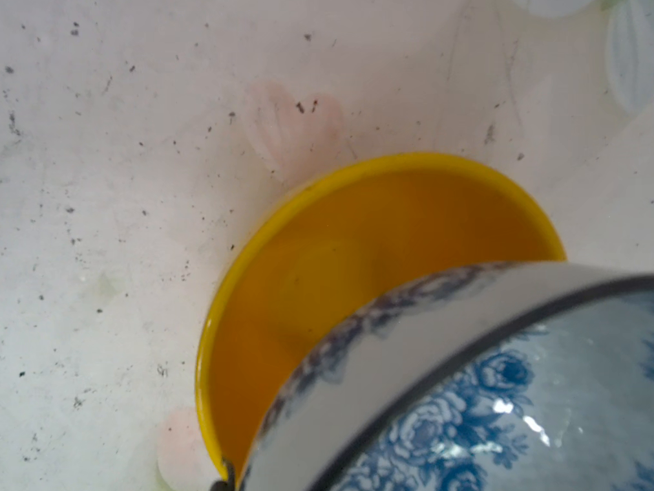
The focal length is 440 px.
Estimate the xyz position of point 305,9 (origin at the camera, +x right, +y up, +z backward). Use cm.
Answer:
(-0.9, 7.4, -14.9)

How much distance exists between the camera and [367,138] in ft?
0.552

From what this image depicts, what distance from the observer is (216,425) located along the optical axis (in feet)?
0.355

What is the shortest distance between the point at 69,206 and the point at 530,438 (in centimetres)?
15.5

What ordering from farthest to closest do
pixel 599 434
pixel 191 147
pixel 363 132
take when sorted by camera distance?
pixel 363 132 → pixel 191 147 → pixel 599 434

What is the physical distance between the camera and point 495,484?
130mm

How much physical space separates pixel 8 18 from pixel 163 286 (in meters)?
0.094

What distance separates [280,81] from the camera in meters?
0.151

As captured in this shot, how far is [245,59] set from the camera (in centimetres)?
14.5

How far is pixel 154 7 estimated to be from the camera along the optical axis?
0.431ft

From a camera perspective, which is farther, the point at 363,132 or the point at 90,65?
the point at 363,132

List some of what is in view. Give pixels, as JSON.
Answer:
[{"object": "yellow bowl", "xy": [342, 248]}]

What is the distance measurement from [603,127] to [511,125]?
0.140ft

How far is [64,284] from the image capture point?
141 mm

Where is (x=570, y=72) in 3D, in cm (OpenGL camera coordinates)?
(9.1, 6.2, -19.1)

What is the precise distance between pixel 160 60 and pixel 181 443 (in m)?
0.141

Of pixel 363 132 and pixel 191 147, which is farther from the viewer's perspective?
pixel 363 132

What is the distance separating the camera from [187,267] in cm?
15.6
